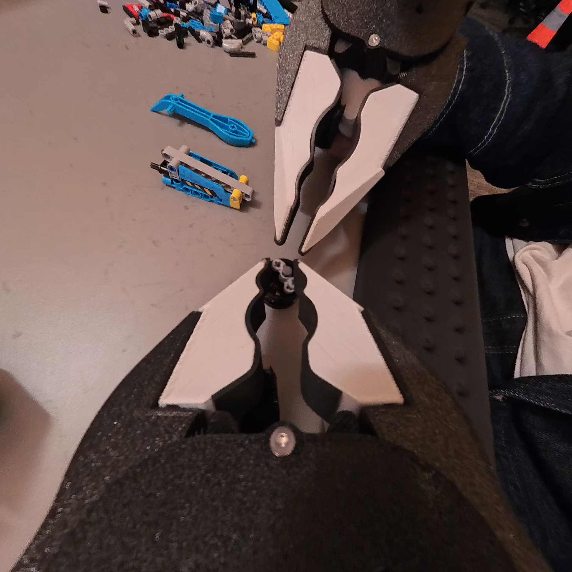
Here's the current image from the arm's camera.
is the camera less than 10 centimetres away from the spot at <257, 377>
Yes
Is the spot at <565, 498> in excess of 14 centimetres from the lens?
Yes
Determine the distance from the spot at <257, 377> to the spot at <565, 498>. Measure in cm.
Approx. 29.9 centimetres
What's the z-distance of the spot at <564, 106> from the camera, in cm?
Approx. 22.5 centimetres
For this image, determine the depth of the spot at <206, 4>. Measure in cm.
Approx. 30.4 centimetres
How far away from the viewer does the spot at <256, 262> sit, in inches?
Approx. 7.2 inches
